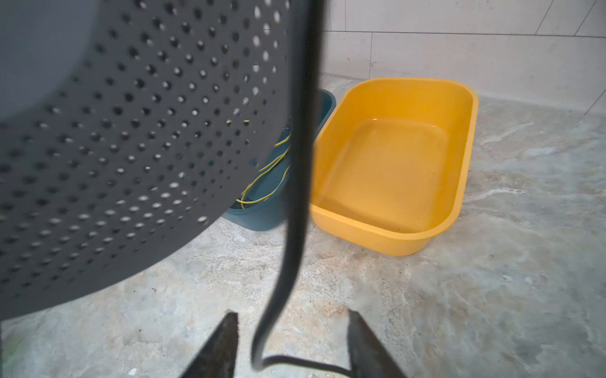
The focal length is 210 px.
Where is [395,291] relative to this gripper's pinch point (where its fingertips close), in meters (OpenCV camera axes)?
(0.109, 0.035, 0.125)

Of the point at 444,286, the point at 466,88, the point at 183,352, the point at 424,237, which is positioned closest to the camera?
the point at 424,237

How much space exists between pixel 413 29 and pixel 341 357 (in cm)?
48.3

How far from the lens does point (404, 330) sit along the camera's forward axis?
20.0 cm

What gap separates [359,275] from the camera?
237 mm

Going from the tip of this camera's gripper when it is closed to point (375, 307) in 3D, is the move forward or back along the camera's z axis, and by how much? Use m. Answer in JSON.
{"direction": "forward", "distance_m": 0.122}

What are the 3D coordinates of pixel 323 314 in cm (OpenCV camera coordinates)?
(3.3, 10.9, 22.3)

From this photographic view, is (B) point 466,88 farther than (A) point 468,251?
Yes

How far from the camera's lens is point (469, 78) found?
36.4 cm

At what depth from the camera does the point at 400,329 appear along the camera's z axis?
0.201 meters

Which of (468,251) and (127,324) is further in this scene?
(127,324)

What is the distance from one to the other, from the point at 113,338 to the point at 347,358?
0.925 feet

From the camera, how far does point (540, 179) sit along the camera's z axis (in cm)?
25.0

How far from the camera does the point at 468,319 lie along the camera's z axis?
0.194 m

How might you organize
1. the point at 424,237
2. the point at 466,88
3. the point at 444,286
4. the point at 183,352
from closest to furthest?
the point at 424,237 → the point at 444,286 → the point at 183,352 → the point at 466,88

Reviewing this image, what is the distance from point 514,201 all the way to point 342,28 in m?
0.427

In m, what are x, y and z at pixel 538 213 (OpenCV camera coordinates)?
(0.266, 0.010, 0.229)

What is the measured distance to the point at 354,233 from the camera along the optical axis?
220 mm

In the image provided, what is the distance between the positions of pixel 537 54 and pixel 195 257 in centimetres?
55.1

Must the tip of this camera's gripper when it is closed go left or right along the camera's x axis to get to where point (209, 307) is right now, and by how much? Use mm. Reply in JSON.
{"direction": "left", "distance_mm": 97}

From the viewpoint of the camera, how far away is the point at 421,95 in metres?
0.308

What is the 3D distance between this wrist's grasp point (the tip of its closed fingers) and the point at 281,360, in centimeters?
14.9

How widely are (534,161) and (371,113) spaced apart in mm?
212

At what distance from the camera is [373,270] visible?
0.775ft

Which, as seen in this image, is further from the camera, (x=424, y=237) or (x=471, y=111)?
(x=471, y=111)

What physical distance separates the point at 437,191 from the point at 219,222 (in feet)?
0.986

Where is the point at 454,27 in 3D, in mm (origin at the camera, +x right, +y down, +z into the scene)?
(257, -261, 337)
